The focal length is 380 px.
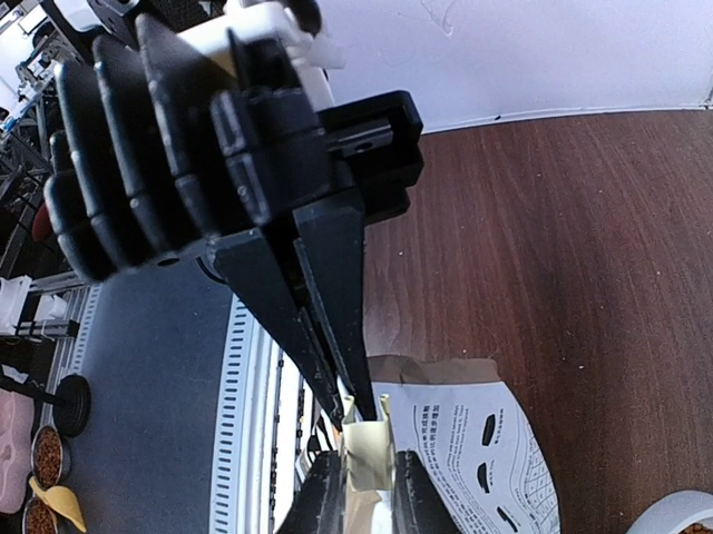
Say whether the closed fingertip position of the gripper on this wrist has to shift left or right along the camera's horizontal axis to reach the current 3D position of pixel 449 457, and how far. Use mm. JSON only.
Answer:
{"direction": "right", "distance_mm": 39}

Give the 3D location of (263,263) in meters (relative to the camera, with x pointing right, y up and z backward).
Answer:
(-0.028, 0.000, -0.107)

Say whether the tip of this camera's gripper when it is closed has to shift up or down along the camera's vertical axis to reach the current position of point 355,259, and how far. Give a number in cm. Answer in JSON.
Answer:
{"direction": "up", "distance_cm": 5.6}

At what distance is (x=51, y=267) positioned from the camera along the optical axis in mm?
1989

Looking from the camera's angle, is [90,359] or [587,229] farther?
[90,359]

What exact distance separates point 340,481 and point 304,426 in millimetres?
346

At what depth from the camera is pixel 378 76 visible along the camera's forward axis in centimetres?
51.4

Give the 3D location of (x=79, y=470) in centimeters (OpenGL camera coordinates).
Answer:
(-45.4, -33.1, -42.6)

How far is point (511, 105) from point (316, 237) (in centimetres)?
57.0

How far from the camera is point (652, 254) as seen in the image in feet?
1.17

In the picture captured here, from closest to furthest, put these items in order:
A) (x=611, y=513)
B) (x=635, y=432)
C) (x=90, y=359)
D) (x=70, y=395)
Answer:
(x=611, y=513) < (x=635, y=432) < (x=70, y=395) < (x=90, y=359)

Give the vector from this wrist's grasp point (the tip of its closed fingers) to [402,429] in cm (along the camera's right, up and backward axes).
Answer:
(1.6, -1.6, -5.7)

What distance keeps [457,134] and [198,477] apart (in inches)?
23.17

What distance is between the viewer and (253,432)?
0.40 metres

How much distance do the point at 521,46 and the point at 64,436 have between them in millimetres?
958

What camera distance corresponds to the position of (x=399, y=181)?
138mm

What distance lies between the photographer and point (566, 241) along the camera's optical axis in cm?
40.1

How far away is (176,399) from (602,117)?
74.0 centimetres

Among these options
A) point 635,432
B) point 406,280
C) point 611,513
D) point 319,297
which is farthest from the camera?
point 406,280

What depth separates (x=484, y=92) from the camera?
53.1 centimetres

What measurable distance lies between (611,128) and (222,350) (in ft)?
2.09

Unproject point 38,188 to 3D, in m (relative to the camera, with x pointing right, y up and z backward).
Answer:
(-2.671, 0.626, -2.282)

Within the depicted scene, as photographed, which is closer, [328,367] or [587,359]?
[328,367]

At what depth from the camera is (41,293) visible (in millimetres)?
664

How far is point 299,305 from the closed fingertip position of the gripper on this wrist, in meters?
0.05

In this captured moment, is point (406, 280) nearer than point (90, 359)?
Yes

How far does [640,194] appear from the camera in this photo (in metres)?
0.40
